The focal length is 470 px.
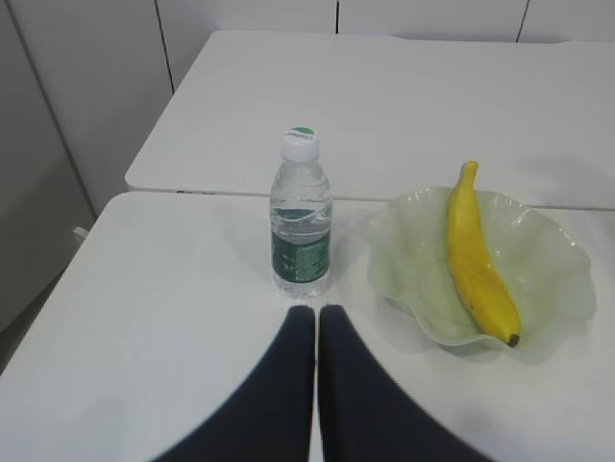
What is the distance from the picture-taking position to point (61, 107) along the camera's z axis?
4.054 feet

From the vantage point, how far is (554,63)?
95.3 centimetres

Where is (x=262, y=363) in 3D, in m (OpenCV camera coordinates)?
(-0.009, 0.028, 0.089)

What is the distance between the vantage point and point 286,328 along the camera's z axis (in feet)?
0.34

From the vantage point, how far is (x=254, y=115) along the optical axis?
0.78m

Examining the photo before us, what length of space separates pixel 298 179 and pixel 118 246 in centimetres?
25.6

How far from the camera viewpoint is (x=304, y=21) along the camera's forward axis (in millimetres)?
1049

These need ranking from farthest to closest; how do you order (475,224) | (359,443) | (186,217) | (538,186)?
1. (538,186)
2. (186,217)
3. (475,224)
4. (359,443)

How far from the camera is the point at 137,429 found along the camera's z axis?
1.238 ft

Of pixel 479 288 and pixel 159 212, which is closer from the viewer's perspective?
pixel 479 288

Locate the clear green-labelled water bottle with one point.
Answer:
(303, 215)

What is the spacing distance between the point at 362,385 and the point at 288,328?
0.084ft

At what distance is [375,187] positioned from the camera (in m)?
0.63

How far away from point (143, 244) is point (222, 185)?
0.452ft

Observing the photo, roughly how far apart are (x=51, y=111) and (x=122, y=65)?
25.6 centimetres

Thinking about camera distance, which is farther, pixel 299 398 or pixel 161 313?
pixel 161 313

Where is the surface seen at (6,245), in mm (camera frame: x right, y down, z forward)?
(-744, 76, 1176)

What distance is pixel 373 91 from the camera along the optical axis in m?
0.85
